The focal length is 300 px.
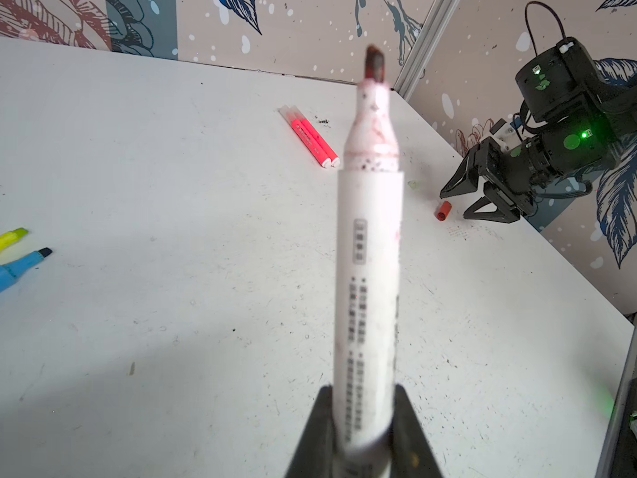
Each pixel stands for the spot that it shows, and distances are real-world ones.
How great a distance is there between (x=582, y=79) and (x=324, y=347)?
0.369m

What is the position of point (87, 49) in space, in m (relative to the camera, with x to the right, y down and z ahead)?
(-0.299, -0.234, 0.435)

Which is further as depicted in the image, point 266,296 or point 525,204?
point 525,204

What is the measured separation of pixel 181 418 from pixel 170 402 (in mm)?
12

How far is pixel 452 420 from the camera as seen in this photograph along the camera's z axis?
0.270 metres

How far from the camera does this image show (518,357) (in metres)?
0.342

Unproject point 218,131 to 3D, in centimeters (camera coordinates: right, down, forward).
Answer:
(-12.9, -13.4, 41.9)

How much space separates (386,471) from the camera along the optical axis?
6.3 centimetres

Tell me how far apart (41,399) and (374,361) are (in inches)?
9.12

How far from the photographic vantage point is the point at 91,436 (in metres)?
0.202

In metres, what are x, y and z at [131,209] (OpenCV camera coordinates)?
(-0.169, -0.026, 0.305)

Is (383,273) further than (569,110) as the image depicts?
No

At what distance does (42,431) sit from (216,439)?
3.63 inches

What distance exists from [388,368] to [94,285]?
26.0 cm

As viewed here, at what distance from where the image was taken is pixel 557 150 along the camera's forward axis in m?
0.305

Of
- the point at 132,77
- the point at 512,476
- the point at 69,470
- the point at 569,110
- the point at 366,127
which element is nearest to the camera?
the point at 366,127

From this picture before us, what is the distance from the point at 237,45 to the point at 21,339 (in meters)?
0.519

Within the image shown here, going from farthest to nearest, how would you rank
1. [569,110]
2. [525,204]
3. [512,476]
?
[525,204] → [569,110] → [512,476]

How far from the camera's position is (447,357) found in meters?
0.311

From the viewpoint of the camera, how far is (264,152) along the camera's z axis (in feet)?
1.389

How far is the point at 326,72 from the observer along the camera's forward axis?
27.22 inches

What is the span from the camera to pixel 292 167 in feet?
1.389

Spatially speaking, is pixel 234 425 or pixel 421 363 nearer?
pixel 234 425
